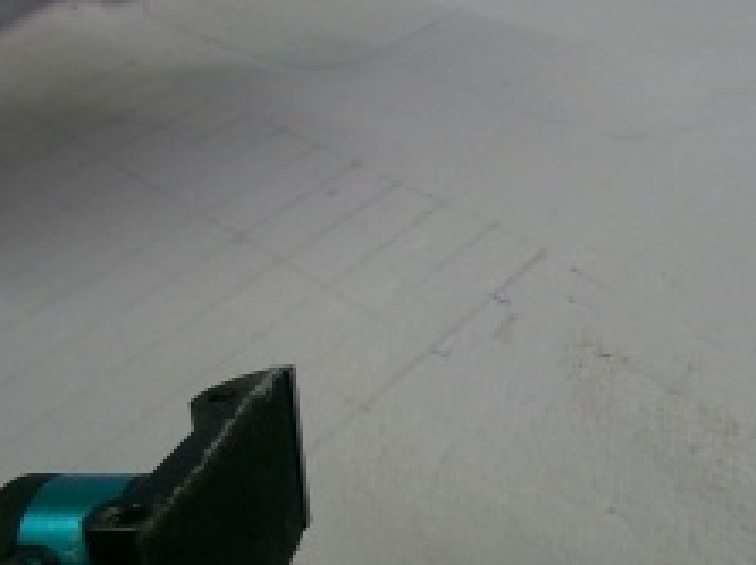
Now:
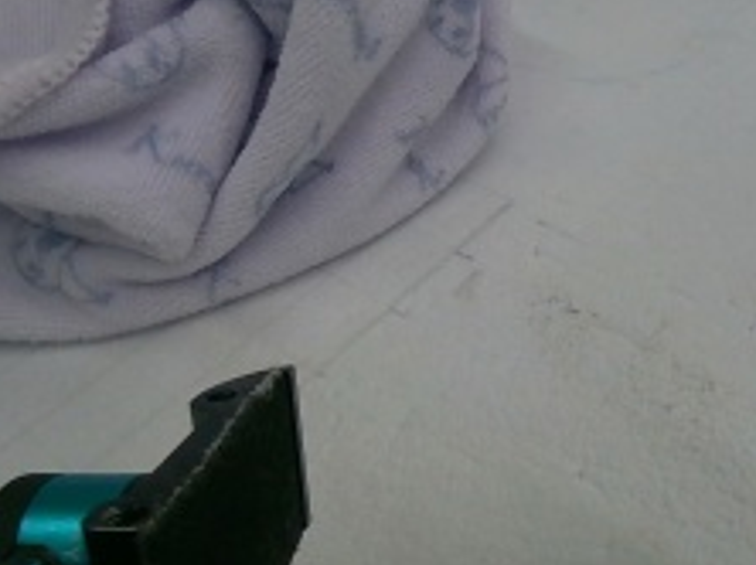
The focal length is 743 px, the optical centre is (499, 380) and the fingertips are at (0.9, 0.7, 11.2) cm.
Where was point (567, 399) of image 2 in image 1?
[598, 439]
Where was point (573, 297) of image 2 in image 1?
[605, 342]
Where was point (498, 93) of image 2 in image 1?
[531, 148]
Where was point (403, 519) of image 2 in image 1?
[444, 548]
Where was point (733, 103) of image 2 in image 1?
out of view
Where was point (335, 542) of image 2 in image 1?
out of view
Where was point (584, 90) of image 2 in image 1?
[613, 145]
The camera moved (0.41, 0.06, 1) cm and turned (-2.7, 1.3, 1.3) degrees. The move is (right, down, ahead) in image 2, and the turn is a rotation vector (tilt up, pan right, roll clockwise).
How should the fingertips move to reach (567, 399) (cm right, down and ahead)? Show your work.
Match in image 1: (598, 439)
Lens distortion: small
Without the rotation = (598, 439) rotated by (2.7, -1.3, -1.3) degrees = (582, 402)
Disparity in x = 582 - 567 = 15 px
Pixels from centre = 582 - 499 = 83 px
Depth = (focal length · move right - pixels from centre · move ahead) / disparity = (743 · 0.41 - 83 · 1) / 15 = (304.63 - 83) / 15 = 221.63 / 15 = 14.8 cm
Right of the camera = (x - centre x) · depth / focal length = (567 - 499) · 14.8 / 743 = 1.4 cm
Down from the camera = (y - centre y) · depth / focal length = (399 - 380) · 14.8 / 743 = 0.4 cm
From the fingertips = (right, down, depth) - fingertips = (1.4, 0.4, 14.8) - (0.9, 0.7, 11.2) = (0.5, -0.3, 3.6) cm
Is that point where the fingertips would close? no
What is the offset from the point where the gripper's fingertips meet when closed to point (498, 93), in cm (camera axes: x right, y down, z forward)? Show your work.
Match in image 1: (531, 148)
Lens distortion: small
Without the rotation = (531, 148) rotated by (2.7, -1.3, -1.3) degrees = (509, 109)
Disparity in y = 109 - 93 = 16 px
Pixels from centre = 109 - 380 = -271 px
Depth = (focal length · move down - pixels from centre · move ahead) / disparity = (743 · 0.06 - (-271) · 1) / 16 = (44.58 - (-271)) / 16 = 315.58 / 16 = 19.7 cm
Right of the camera = (x - centre x) · depth / focal length = (498 - 499) · 19.7 / 743 = 0.0 cm
Down from the camera = (y - centre y) · depth / focal length = (93 - 380) · 19.7 / 743 = -7.6 cm
From the fingertips = (right, down, depth) - fingertips = (0.0, -7.6, 19.7) - (0.9, 0.7, 11.2) = (-0.9, -8.3, 8.5) cm
Is that point where the fingertips would close? no
